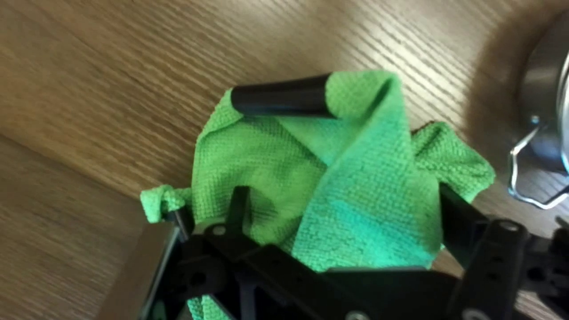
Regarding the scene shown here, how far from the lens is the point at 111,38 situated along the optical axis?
14.9 centimetres

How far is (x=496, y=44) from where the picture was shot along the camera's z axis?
16.0 cm

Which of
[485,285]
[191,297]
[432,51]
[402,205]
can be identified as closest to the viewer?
[485,285]

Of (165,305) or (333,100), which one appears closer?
(165,305)

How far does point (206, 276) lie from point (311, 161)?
2.77 inches

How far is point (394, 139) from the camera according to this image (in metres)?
0.127

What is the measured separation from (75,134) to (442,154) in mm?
174

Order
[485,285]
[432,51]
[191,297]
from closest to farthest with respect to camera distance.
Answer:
[485,285] < [191,297] < [432,51]

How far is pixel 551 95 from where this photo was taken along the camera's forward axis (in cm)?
13.7

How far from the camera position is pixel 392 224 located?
0.136m

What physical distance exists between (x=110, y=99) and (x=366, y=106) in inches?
4.59

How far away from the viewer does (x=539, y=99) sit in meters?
0.144

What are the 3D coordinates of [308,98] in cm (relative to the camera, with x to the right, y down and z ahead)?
(0.9, -2.4, 12.4)

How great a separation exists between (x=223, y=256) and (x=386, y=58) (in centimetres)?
11.9

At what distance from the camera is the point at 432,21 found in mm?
156

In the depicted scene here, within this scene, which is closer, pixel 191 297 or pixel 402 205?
pixel 191 297

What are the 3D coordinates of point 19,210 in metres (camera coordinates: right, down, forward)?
(-0.131, 0.024, 0.161)

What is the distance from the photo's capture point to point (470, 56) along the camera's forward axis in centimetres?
16.0

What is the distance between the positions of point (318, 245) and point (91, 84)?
0.128 meters

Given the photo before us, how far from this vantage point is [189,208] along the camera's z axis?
0.154m

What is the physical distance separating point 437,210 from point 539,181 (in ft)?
0.235

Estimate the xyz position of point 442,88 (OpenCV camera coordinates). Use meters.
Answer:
(0.077, -0.036, 0.161)

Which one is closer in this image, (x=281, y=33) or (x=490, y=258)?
(x=490, y=258)
